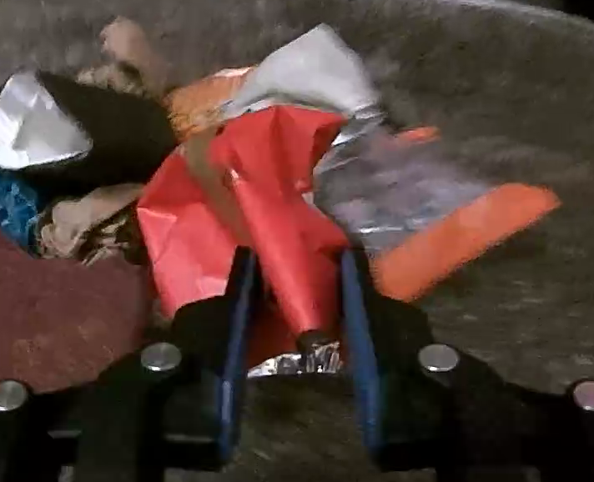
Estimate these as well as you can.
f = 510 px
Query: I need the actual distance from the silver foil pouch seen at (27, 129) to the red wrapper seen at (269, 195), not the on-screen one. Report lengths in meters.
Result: 0.120
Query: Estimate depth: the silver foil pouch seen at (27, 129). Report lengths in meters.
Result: 0.182
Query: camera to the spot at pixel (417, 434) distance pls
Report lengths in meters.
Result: 0.073
